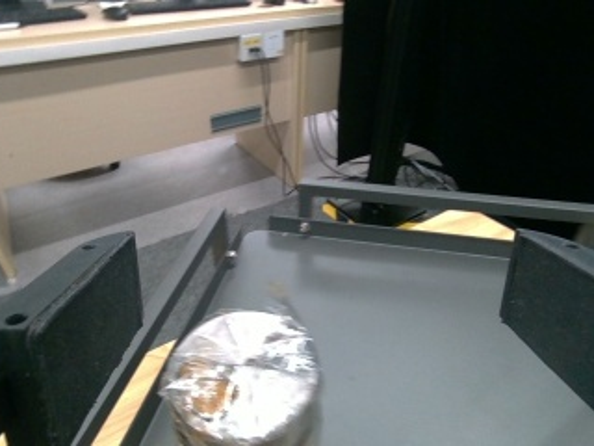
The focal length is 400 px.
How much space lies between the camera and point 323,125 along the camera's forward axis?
2252 millimetres

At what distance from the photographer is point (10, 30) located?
1.152 meters

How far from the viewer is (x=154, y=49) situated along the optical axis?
51.97 inches

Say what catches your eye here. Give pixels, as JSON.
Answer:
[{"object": "foil-topped jar", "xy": [244, 389]}]

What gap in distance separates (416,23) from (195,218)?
44.75 inches

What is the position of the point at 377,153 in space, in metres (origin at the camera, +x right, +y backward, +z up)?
(0.323, -1.648, 0.281)

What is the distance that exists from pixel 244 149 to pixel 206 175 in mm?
360

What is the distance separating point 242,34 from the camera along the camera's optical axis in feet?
4.771

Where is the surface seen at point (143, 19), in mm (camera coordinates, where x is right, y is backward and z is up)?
(-531, -1366, 705)

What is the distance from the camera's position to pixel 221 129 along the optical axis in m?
1.655

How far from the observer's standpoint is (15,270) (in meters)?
1.434

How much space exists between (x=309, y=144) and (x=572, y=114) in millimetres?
1288

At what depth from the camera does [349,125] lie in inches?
64.99

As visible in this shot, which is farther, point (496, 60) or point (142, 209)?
point (142, 209)

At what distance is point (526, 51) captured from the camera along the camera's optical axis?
115.9 centimetres

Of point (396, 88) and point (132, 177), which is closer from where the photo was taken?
point (396, 88)

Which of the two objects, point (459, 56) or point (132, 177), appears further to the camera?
point (132, 177)

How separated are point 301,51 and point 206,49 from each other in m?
0.394
